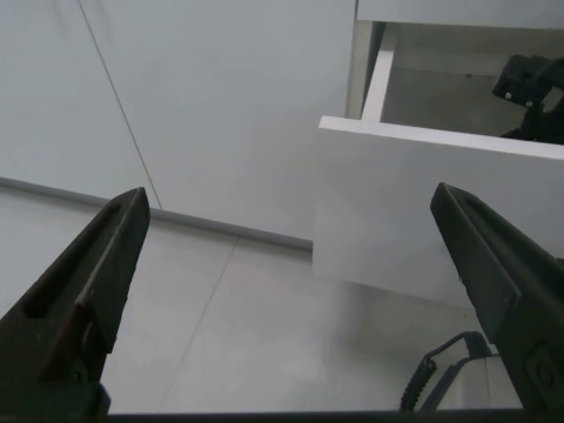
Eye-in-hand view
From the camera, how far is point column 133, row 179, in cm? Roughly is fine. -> 77 cm
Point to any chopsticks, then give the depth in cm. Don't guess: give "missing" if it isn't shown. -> missing
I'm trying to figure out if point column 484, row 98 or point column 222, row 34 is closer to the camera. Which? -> point column 222, row 34
